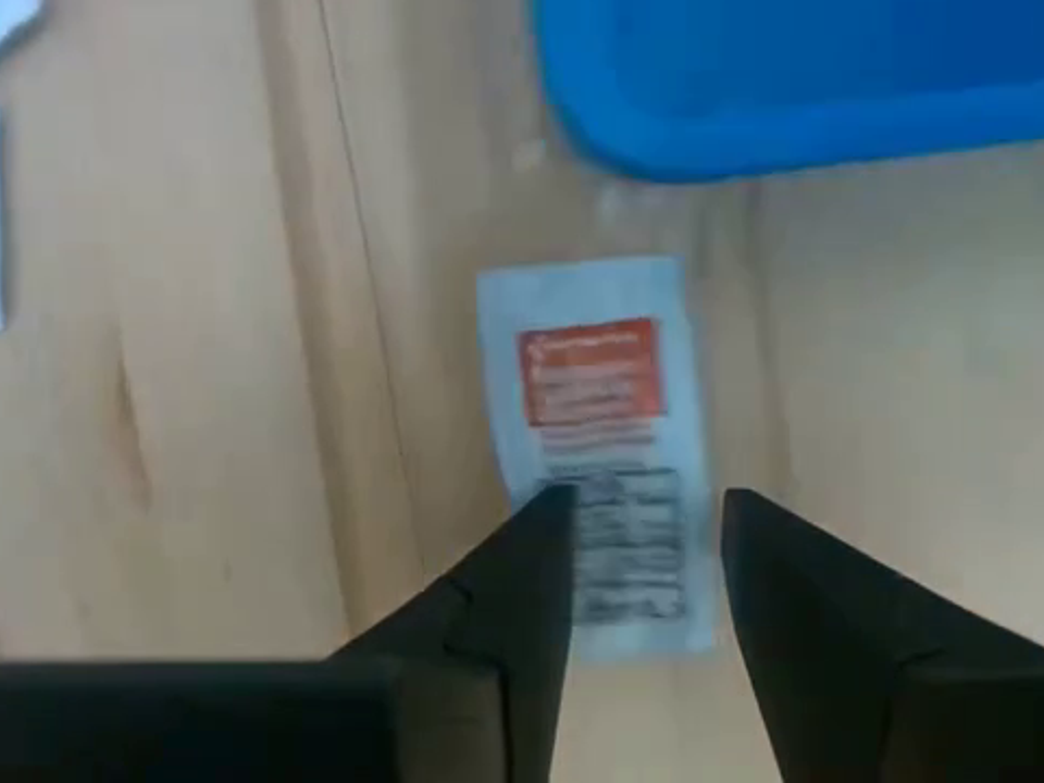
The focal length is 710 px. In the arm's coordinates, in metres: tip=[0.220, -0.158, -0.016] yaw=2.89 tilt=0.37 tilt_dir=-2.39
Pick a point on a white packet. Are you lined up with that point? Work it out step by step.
White packet: at (583, 322)
Spot straight below the gripper: (644, 511)
Offset right in the image: about -0.009 m
Offset up in the image: about 0.029 m
Image right, in the arm's axes = (cos(yaw), sin(yaw)) = (cos(2.89), sin(2.89)) = (-0.969, 0.249)
Image up, in the arm's axes = (-sin(yaw), cos(yaw)) = (-0.249, -0.969)
Move = offset right * image right + offset up * image up = -0.009 * (-0.969, 0.249) + 0.029 * (-0.249, -0.969) = (0.001, -0.030) m
New position = tip + move = (0.220, -0.158) + (0.001, -0.030) = (0.221, -0.188) m
Length of the move = sqrt(0.001^2 + (-0.030)^2) = 0.030 m
Lined up (within 0.02 m)? 0.030 >= 0.02, so no
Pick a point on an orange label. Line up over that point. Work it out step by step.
Orange label: at (592, 381)
Spot straight below the gripper: (644, 511)
Offset right in the image: about -0.008 m
Offset up in the image: about 0.020 m
Image right, in the arm's axes = (cos(yaw), sin(yaw)) = (cos(2.89), sin(2.89)) = (-0.969, 0.249)
Image up, in the arm's axes = (-sin(yaw), cos(yaw)) = (-0.249, -0.969)
Move = offset right * image right + offset up * image up = -0.008 * (-0.969, 0.249) + 0.020 * (-0.249, -0.969) = (0.003, -0.021) m
New position = tip + move = (0.220, -0.158) + (0.003, -0.021) = (0.223, -0.179) m
Length of the move = sqrt(0.003^2 + (-0.021)^2) = 0.021 m
Lined up already (within 0.02 m)? 0.021 >= 0.02, so no
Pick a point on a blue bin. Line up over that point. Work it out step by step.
Blue bin: at (703, 88)
Spot straight below the gripper: (644, 511)
Offset right in the image: about 0.008 m
Offset up in the image: about 0.064 m
Image right, in the arm's axes = (cos(yaw), sin(yaw)) = (cos(2.89), sin(2.89)) = (-0.969, 0.249)
Image up, in the arm's axes = (-sin(yaw), cos(yaw)) = (-0.249, -0.969)
Move = offset right * image right + offset up * image up = 0.008 * (-0.969, 0.249) + 0.064 * (-0.249, -0.969) = (-0.024, -0.060) m
New position = tip + move = (0.220, -0.158) + (-0.024, -0.060) = (0.196, -0.218) m
Length of the move = sqrt((-0.024)^2 + (-0.060)^2) = 0.065 m
Lined up already (within 0.02 m)? 0.065 >= 0.02, so no
